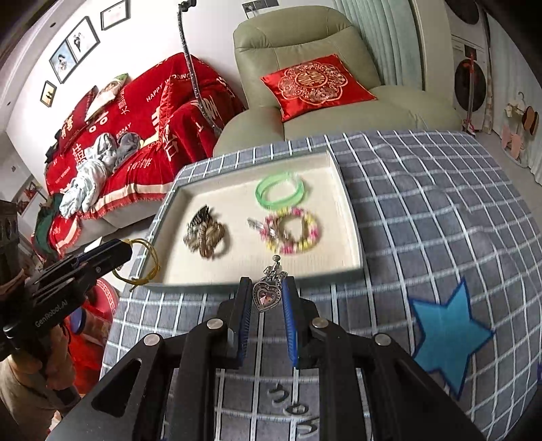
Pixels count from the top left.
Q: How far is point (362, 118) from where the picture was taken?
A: 0.571m
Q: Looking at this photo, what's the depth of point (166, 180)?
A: 0.934m
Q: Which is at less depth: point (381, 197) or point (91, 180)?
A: point (381, 197)
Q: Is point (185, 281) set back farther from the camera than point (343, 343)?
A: yes
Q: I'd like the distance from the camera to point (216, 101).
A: 1.038m
